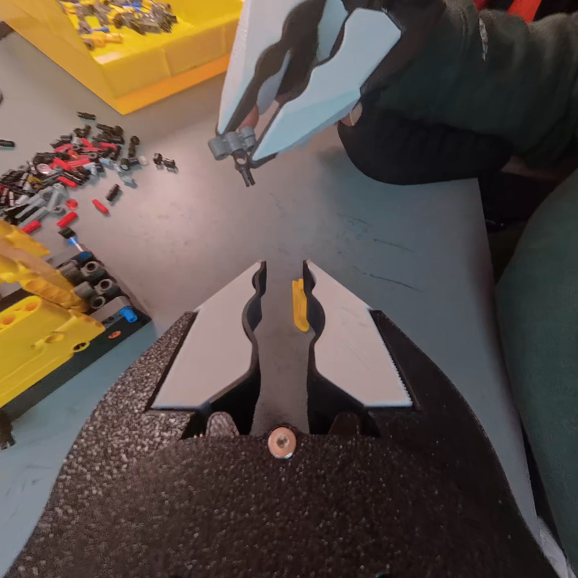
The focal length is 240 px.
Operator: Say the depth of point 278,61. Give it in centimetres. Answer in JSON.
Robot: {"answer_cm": 12}
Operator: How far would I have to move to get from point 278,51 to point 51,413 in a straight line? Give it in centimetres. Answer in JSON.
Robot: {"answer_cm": 23}
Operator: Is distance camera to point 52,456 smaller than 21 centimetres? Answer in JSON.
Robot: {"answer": true}
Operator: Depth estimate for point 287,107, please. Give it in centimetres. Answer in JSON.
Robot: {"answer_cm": 11}
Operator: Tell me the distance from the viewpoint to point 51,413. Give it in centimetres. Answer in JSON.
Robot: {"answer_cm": 14}
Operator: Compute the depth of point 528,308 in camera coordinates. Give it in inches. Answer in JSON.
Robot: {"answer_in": 6}
